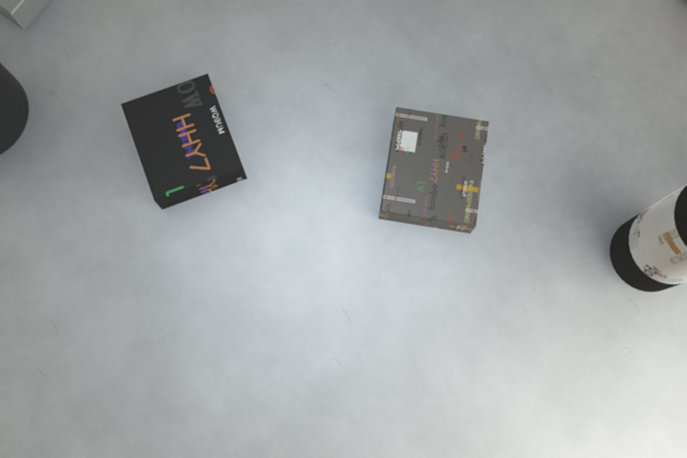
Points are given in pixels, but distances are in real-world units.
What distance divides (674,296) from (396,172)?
23.6cm

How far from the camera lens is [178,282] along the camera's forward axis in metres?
0.583

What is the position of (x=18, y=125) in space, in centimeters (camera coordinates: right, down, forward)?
(-25.7, -8.2, 59.8)

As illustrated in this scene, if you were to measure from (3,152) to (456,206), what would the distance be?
0.362 meters

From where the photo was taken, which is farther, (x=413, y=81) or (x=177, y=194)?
(x=413, y=81)

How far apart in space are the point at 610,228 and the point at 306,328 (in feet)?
0.823

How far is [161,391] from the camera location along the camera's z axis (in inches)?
22.22

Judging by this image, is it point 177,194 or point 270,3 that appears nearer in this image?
point 177,194

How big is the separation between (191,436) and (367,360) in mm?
141

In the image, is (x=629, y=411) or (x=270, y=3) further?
(x=270, y=3)

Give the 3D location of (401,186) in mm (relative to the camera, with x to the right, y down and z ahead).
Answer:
(44, -32, 576)

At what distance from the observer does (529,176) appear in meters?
0.606

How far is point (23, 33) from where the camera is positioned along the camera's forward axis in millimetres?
628

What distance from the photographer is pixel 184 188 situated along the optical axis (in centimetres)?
57.1

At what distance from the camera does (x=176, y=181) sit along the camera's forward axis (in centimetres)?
57.2

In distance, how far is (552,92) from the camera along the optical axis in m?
0.622

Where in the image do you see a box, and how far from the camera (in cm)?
(434, 170), 57.9 cm

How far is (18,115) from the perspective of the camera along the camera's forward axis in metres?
0.594
